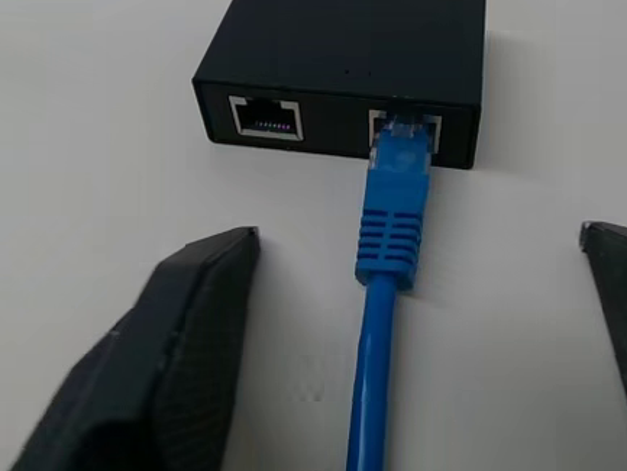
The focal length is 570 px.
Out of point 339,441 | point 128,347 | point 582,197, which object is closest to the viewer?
point 128,347

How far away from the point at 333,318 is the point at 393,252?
1.6cm

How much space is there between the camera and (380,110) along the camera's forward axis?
4.33 inches

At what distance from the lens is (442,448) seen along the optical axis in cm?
8.7

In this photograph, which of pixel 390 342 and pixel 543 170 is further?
pixel 543 170

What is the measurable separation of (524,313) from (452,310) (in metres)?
0.013

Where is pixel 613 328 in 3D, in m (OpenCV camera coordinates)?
(0.050, 0.016, 0.092)

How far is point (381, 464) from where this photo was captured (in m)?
0.085

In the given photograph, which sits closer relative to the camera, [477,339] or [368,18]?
[477,339]

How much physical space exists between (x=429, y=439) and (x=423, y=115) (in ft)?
0.191

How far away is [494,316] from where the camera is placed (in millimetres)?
99

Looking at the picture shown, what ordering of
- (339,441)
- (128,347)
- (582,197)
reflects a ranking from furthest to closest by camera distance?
(582,197)
(339,441)
(128,347)

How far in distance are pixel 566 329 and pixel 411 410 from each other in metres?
0.031

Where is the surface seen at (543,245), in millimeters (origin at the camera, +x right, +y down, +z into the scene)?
(44, 2, 106)

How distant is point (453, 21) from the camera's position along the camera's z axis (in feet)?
0.391

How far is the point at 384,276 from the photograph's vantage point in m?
0.098

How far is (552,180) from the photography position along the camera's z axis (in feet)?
0.378

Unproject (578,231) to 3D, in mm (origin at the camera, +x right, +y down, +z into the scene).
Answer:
(52, -1, 109)

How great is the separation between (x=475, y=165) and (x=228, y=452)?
74mm

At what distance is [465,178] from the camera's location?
0.118 metres

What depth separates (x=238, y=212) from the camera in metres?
0.117

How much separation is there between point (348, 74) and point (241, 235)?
1.59 inches
